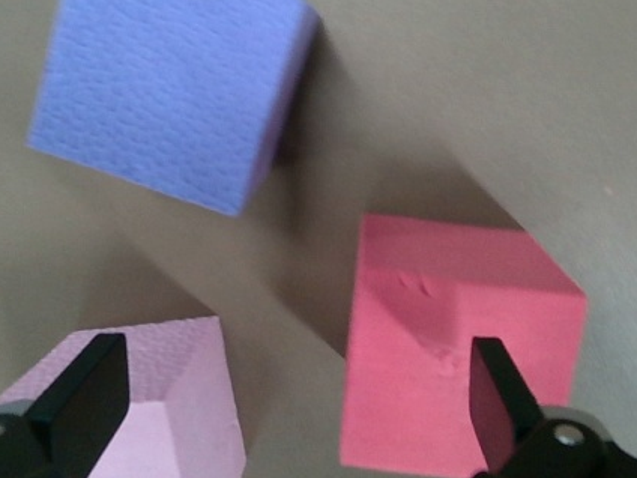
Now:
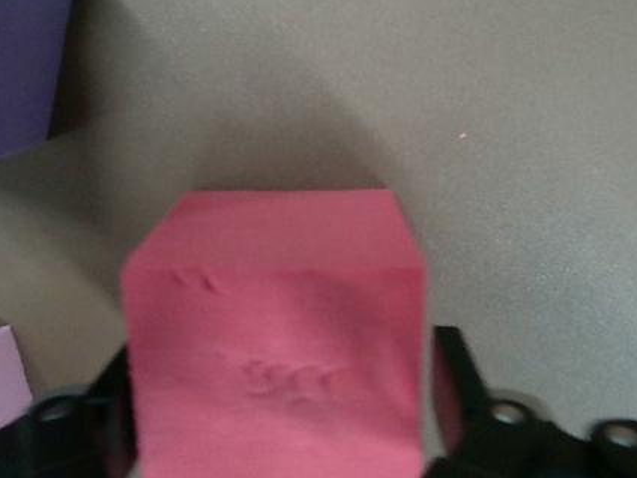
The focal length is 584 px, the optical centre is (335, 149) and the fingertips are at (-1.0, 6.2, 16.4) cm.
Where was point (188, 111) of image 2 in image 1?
[369, 155]
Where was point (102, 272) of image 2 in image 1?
[296, 279]
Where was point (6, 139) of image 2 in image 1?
[261, 171]
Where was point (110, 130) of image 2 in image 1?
[314, 165]
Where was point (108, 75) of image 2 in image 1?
[320, 122]
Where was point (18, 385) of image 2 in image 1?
[222, 366]
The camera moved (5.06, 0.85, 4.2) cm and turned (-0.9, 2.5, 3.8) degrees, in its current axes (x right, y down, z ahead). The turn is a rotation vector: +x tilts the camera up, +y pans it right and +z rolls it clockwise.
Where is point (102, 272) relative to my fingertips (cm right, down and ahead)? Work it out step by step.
Same point in image 1: (296, 279)
Lens distortion: small
Without the rotation = (296, 279) rotated by (0.9, -2.5, -3.8) degrees = (279, 273)
Disparity in x = 279 − 102 = 177 px
Pixels from centre = 279 − 335 = -56 px
Depth = (focal length × move right − pixels from centre × move ahead) / disparity = (584 × 5.06 − (-56) × 4.2) / 177 = (2955.04 − (-235.2)) / 177 = 3190.24 / 177 = 18.0 cm
Right of the camera = (x − centre x) × depth / focal length = (102 − 335) × 18.0 / 584 = -7.2 cm
Down from the camera = (y − centre y) × depth / focal length = (272 − 149) × 18.0 / 584 = 3.8 cm
From the fingertips = (right, down, depth) − fingertips = (-7.2, 3.8, 18.0) − (-1.0, 6.2, 16.4) = (-6.2, -2.4, 1.6) cm
Between the fingers? no
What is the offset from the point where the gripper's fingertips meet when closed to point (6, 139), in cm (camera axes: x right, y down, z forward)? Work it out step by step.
Same point in image 1: (261, 171)
Lens distortion: small
Without the rotation = (261, 171) rotated by (0.9, -2.5, -3.8) degrees = (236, 168)
Disparity in x = 236 − 6 = 230 px
Pixels from centre = 236 − 335 = -99 px
Depth = (focal length × move right − pixels from centre × move ahead) / disparity = (584 × 5.06 − (-99) × 4.2) / 230 = (2955.04 − (-415.8)) / 230 = 3370.84 / 230 = 14.7 cm
Right of the camera = (x − centre x) × depth / focal length = (6 − 335) × 14.7 / 584 = -8.3 cm
Down from the camera = (y − centre y) × depth / focal length = (139 − 149) × 14.7 / 584 = -0.3 cm
From the fingertips = (right, down, depth) − fingertips = (-8.3, -0.3, 14.7) − (-1.0, 6.2, 16.4) = (-7.3, -6.5, -1.7) cm
Between the fingers? no
